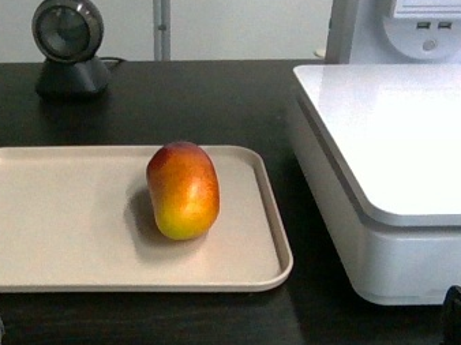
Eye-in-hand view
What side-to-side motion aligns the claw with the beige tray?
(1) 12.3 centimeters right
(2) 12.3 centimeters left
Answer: (2)
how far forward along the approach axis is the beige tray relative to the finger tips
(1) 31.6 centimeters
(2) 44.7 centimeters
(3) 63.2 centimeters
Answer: (1)
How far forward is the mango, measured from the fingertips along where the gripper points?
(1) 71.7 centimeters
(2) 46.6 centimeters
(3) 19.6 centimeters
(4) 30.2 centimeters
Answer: (4)
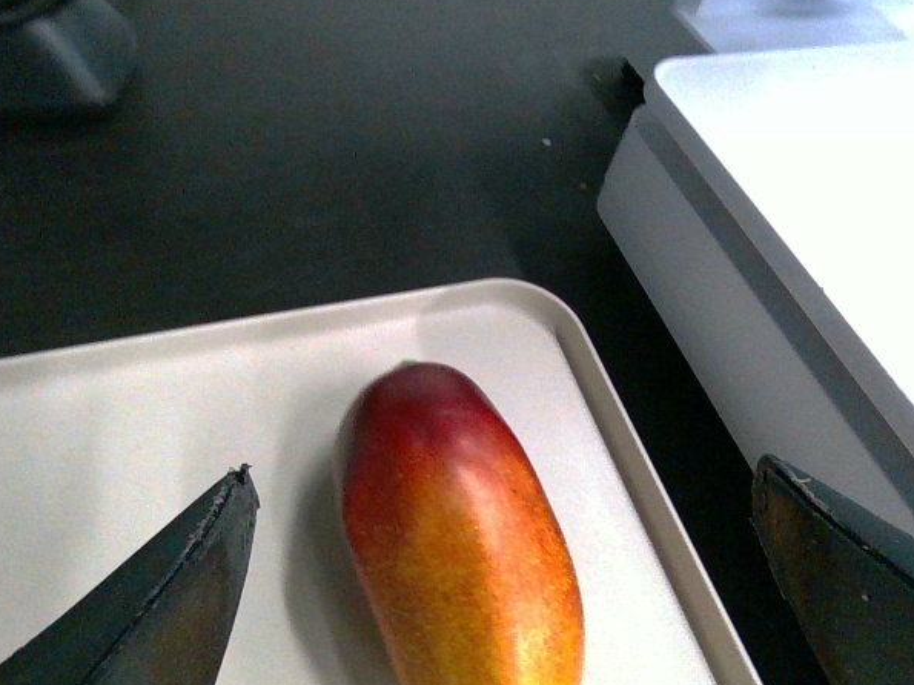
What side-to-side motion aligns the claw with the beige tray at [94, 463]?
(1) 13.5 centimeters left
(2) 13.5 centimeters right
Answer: (1)
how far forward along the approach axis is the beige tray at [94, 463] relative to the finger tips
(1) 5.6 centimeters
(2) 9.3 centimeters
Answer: (2)
